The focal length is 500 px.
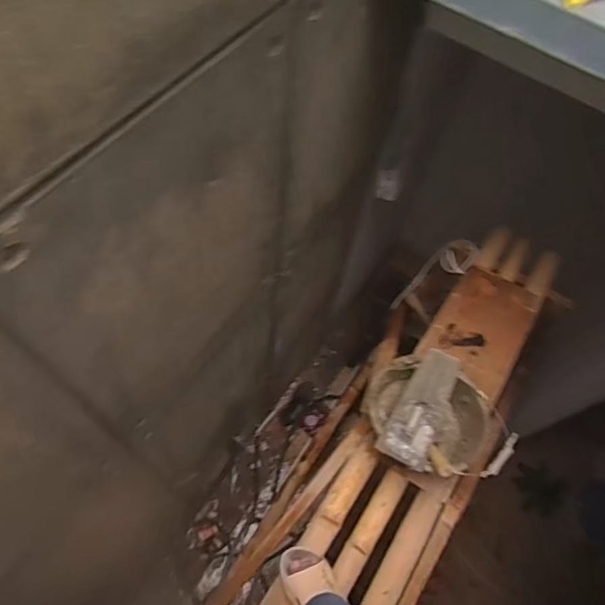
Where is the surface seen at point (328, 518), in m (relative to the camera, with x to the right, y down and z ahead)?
(0.064, 0.526, 1.240)

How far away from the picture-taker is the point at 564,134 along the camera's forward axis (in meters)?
1.604

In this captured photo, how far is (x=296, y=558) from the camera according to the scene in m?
1.164

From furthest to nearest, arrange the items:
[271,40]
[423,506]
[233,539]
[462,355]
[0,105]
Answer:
[233,539] → [462,355] → [423,506] → [271,40] → [0,105]

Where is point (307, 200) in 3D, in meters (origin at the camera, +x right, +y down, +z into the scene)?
(0.015, -0.289, 1.407)

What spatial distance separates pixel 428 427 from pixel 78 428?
28.59 inches

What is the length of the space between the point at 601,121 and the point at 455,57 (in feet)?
2.425

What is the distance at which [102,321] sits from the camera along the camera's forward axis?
80.5 centimetres

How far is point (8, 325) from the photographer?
63.9cm

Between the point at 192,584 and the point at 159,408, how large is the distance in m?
1.531

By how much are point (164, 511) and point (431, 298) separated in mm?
1444

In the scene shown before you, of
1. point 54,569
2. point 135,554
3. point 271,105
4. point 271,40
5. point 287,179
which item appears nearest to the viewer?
point 271,40

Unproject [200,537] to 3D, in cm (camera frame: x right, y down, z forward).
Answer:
(-49.8, 115.3, 251.4)

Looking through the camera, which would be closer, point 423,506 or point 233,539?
point 423,506

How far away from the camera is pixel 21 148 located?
509 mm

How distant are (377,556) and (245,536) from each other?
1505mm

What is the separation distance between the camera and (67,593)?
170.5 cm

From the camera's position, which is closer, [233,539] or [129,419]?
[129,419]

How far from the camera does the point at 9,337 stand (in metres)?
0.650

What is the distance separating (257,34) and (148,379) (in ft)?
2.416

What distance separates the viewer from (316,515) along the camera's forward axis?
49.77 inches

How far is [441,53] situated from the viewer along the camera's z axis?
197.9 centimetres
